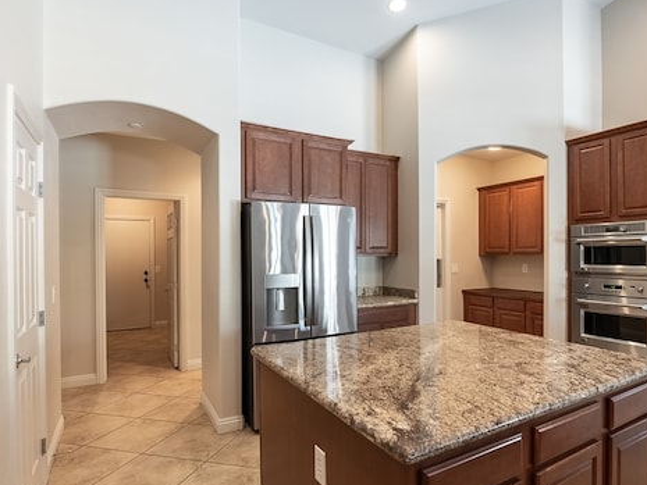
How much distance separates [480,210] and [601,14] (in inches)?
109

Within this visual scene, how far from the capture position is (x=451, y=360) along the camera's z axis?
1.65m

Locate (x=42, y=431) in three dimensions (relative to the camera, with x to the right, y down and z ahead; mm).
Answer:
(-1643, 1123, 2549)

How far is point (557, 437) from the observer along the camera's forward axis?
1239 millimetres

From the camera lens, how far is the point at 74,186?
4.53 meters

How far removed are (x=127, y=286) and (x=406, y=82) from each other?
20.3 feet

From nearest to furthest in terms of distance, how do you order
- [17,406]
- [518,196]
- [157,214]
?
1. [17,406]
2. [518,196]
3. [157,214]

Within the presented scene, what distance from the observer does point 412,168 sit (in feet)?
13.7

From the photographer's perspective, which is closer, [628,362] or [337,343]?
[628,362]

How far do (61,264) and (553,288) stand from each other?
4.97m

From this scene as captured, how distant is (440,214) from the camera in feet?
19.0

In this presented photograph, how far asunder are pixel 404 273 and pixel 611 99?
2.78 m

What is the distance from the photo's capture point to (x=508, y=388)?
4.21 feet

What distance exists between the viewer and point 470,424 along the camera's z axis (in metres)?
1.03

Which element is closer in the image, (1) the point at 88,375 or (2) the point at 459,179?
(1) the point at 88,375

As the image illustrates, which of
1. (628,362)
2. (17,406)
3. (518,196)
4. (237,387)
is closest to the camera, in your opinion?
(628,362)

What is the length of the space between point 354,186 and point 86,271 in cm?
297

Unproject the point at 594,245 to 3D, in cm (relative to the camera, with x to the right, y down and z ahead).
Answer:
(249, 3, 340)

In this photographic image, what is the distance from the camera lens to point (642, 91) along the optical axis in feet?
11.6

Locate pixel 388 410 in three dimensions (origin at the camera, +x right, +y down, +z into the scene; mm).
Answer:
(195, 491, 1142)

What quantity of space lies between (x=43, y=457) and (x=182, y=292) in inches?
95.2

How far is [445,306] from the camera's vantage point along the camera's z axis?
565 cm
